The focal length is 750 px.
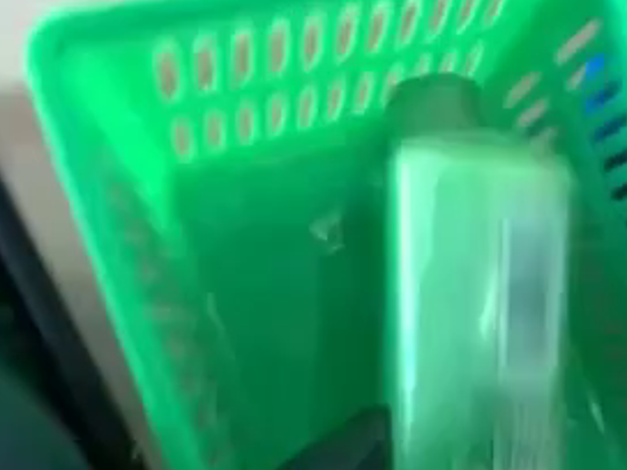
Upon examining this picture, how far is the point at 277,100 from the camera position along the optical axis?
180mm

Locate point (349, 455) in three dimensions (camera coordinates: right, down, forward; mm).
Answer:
(4, 26, 86)

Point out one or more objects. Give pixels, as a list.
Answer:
- bright green bottle (476, 349)

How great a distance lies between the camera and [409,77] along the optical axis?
0.614 feet

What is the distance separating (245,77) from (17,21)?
0.08 m

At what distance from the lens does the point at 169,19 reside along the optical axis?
0.474ft

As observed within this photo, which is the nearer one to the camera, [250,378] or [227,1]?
[227,1]

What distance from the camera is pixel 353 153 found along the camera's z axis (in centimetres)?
21.1

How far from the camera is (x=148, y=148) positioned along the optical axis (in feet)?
0.60

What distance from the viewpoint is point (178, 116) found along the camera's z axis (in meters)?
0.17

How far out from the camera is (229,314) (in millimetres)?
198

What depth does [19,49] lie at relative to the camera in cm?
21.9

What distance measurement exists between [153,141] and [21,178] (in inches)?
1.62

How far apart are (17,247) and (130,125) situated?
0.114ft

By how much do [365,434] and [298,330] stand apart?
10.7cm

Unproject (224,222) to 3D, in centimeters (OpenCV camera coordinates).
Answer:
(-2.2, -0.3, 20.2)
